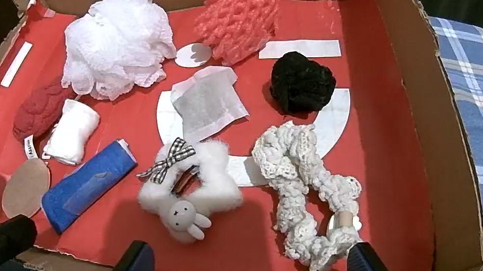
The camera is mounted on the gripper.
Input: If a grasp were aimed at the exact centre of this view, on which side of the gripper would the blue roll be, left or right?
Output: Left
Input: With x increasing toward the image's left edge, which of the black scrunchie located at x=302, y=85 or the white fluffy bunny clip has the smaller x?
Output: The black scrunchie
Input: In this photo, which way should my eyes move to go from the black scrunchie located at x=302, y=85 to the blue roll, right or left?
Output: Left
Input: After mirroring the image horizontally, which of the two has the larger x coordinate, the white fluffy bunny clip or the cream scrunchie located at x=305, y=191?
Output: The white fluffy bunny clip
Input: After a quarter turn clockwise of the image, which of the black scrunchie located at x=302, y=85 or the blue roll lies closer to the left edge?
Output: The blue roll
